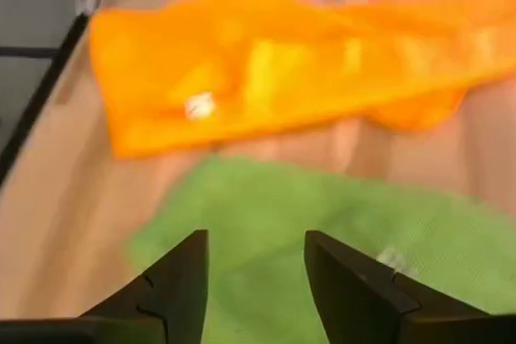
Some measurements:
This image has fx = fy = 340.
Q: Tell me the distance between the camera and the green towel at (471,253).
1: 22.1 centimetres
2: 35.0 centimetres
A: 1
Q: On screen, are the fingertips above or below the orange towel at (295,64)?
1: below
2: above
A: 1
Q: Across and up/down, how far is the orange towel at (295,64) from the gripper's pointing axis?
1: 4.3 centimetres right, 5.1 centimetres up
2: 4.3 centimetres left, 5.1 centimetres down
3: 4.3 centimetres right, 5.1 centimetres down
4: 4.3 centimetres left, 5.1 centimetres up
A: 1
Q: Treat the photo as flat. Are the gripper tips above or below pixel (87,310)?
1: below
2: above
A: 2
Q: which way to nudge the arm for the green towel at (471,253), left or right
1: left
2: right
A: 2
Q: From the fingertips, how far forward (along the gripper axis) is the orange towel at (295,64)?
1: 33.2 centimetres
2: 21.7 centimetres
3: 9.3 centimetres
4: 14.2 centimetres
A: 2
